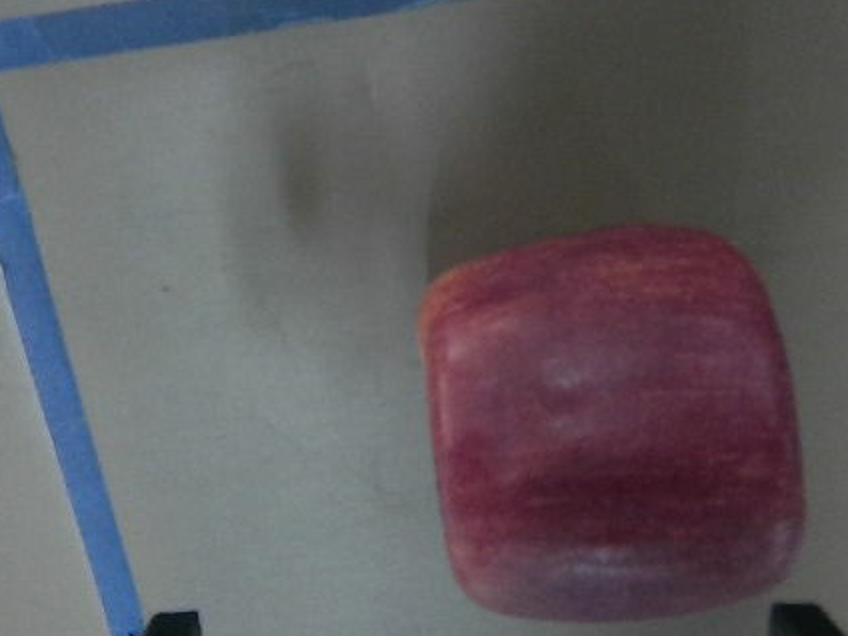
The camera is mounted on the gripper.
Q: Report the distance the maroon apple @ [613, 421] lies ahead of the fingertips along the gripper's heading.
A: 0.2 inches
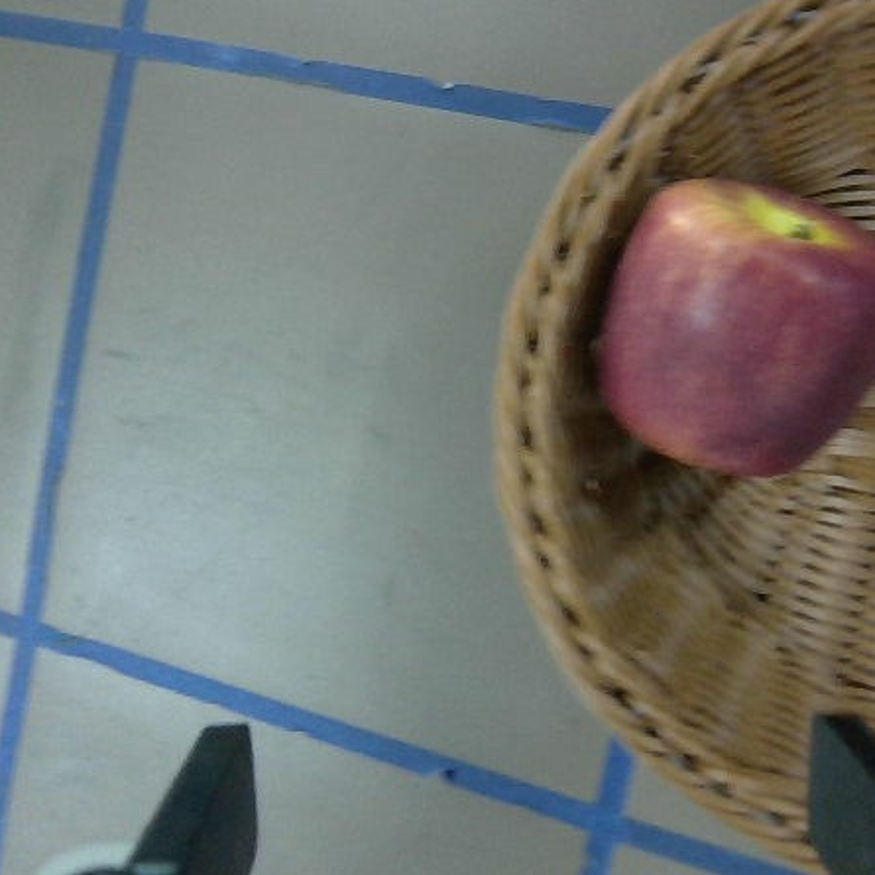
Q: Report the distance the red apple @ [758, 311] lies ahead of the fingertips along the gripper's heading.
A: 2.8 inches
